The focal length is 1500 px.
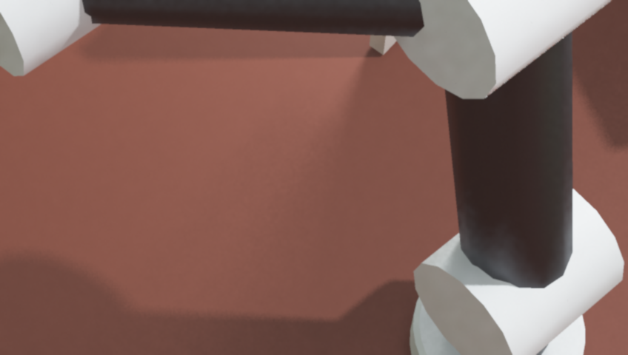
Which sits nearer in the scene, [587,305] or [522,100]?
[522,100]

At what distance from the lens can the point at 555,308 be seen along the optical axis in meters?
0.93

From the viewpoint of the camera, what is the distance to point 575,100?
1169 mm

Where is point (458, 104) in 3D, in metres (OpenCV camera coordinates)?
(0.078, -0.039, 0.806)

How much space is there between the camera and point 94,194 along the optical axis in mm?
1117

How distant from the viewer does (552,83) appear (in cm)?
78.5

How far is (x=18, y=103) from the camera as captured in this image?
1.15m

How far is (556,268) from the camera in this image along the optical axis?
2.996 feet

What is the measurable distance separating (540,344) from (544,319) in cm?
2.0

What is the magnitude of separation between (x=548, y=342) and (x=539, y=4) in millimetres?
293

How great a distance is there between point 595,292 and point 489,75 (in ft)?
0.88

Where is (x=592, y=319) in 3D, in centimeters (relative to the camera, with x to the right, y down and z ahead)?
(20.1, 10.2, 108.1)

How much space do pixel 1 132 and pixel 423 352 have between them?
36.7 cm

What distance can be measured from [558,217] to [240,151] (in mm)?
332

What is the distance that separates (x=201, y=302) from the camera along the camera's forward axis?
107.8 cm

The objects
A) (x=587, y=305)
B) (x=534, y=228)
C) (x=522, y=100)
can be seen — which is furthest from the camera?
(x=587, y=305)

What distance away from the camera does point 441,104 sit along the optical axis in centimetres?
116.4

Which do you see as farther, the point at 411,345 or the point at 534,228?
the point at 411,345

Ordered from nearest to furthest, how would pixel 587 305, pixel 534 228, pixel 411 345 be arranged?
1. pixel 534 228
2. pixel 587 305
3. pixel 411 345

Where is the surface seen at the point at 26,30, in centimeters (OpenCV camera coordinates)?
(-14.8, -7.5, 76.7)

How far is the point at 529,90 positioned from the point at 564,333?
1.005 ft

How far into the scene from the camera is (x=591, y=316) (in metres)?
1.08

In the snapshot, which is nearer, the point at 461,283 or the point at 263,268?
the point at 461,283
